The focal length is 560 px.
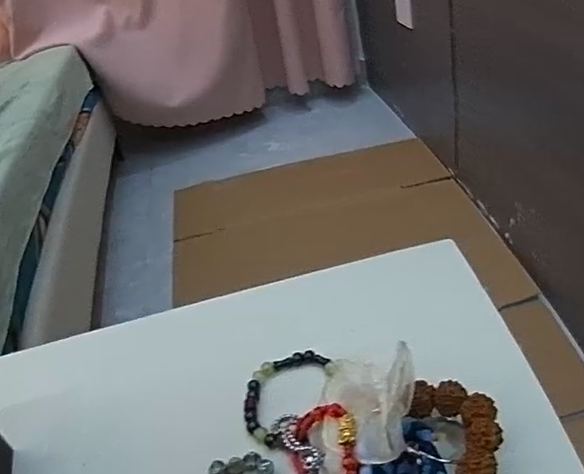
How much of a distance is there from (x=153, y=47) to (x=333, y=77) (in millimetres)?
566

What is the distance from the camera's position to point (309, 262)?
3.708 feet

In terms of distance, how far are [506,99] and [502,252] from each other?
30.6cm

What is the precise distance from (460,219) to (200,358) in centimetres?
92.5

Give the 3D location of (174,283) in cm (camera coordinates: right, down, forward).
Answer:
(-24.7, 9.4, 115.7)

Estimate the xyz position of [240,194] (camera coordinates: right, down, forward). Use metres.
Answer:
(-0.129, -0.110, 1.404)

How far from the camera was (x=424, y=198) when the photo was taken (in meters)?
1.25

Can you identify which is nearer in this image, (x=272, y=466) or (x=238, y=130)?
(x=272, y=466)

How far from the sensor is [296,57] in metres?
1.66

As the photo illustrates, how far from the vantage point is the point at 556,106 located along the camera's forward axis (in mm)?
779

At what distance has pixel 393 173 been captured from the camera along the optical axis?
1.36 metres

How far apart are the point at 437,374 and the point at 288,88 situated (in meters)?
1.54

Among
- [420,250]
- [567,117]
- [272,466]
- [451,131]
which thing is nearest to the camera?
[272,466]

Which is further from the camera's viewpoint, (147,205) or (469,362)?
(147,205)

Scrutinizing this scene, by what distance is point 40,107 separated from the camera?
0.99 metres

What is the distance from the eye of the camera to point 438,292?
35.8cm

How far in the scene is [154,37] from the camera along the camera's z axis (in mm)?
1497
